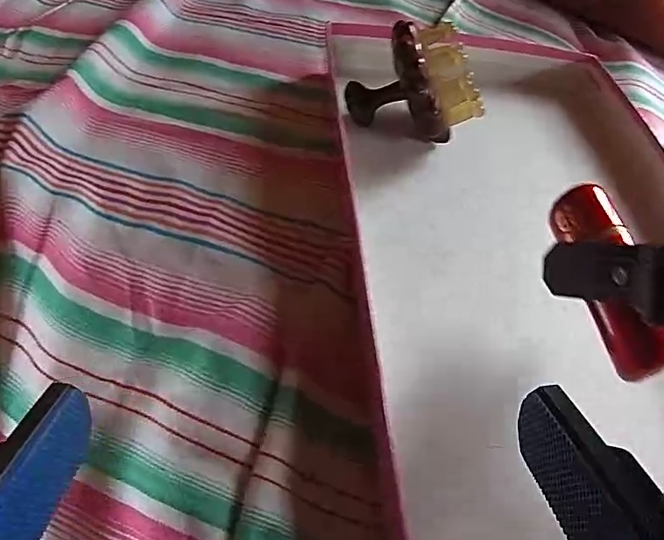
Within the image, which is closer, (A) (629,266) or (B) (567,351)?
(A) (629,266)

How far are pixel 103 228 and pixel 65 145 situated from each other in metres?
0.066

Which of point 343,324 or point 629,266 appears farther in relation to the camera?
point 343,324

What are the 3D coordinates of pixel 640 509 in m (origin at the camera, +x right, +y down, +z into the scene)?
(0.050, 0.039, 0.070)

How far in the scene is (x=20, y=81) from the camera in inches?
11.08

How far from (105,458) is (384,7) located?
35.6cm

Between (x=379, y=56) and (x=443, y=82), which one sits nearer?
(x=443, y=82)

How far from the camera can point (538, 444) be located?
10.6 centimetres

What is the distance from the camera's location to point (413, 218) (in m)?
0.244

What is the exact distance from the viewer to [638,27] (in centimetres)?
40.3

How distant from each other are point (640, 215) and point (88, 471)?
0.293 m

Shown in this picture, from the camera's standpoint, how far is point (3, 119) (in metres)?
0.244

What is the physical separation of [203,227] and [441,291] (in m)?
0.105

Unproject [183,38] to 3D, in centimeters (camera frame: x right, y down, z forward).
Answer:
(-9.9, -15.4, 32.6)

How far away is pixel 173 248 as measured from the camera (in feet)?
0.725

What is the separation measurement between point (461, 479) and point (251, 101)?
22.3 cm

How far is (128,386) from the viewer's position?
17.8cm

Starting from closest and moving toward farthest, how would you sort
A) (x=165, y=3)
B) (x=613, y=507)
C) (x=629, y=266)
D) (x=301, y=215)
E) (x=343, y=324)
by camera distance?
(x=613, y=507)
(x=629, y=266)
(x=343, y=324)
(x=301, y=215)
(x=165, y=3)

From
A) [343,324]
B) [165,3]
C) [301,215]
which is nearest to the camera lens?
[343,324]

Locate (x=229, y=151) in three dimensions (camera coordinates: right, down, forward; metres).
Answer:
(-0.052, -0.060, 0.263)

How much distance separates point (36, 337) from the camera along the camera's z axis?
17.9 cm

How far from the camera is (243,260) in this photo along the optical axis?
0.721 ft

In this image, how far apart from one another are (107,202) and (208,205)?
49 millimetres
